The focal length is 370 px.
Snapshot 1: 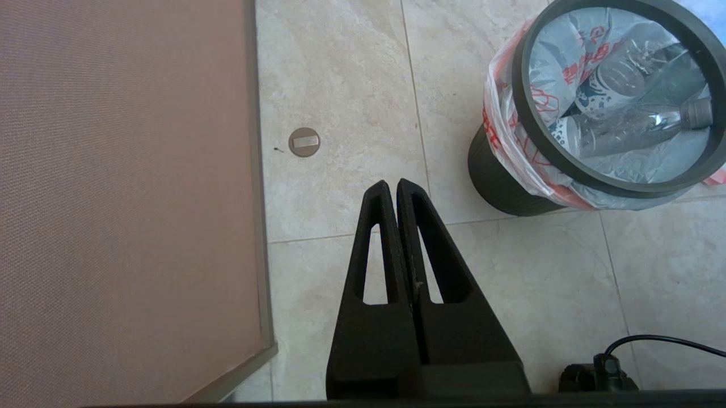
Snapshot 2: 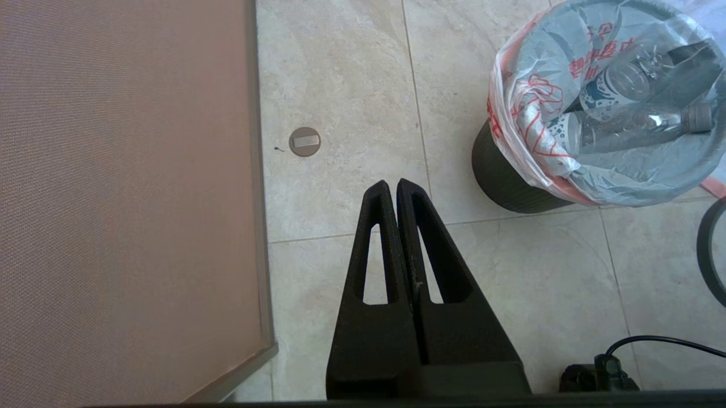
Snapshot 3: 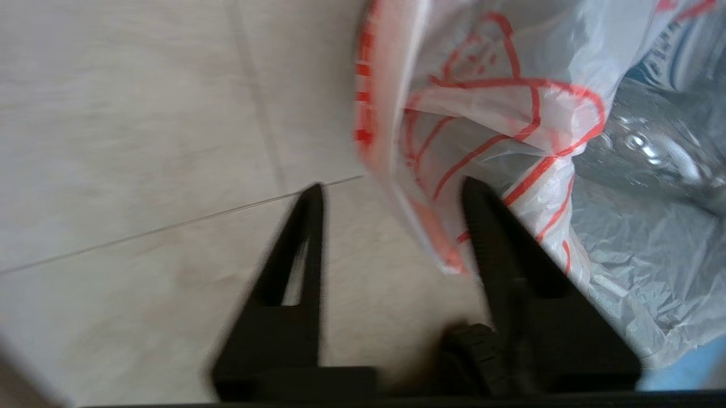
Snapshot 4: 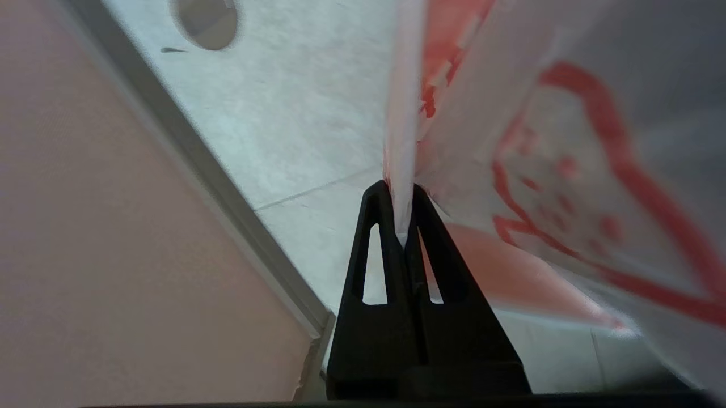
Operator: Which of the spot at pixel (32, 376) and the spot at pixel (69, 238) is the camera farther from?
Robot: the spot at pixel (69, 238)
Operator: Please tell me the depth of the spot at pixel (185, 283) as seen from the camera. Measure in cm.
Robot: 32.6 centimeters
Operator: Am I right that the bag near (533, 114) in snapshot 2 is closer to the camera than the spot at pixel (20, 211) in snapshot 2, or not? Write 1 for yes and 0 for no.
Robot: 0
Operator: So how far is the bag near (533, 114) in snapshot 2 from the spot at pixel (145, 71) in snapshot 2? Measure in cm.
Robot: 40.7 centimeters
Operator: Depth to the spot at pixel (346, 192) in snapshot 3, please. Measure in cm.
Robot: 42.1 centimeters
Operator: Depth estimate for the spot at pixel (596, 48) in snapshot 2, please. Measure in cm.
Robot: 45.1 centimeters
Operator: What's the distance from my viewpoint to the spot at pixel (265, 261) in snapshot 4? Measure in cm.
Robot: 41.9 centimeters
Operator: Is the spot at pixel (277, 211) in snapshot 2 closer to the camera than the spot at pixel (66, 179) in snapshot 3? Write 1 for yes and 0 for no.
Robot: 0
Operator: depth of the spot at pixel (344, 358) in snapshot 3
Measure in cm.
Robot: 52.8 centimeters
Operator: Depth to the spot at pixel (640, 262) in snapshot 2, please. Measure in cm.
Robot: 64.9 centimeters
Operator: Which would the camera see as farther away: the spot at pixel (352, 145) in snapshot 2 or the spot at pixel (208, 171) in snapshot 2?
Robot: the spot at pixel (352, 145) in snapshot 2
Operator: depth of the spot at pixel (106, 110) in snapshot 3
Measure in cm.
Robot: 32.7 centimeters
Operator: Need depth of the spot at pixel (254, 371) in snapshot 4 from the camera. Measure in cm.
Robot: 36.6 centimeters
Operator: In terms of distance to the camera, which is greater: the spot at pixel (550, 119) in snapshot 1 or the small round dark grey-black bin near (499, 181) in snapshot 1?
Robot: the small round dark grey-black bin near (499, 181) in snapshot 1
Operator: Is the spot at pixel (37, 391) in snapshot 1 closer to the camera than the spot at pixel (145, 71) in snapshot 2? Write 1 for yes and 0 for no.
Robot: 1
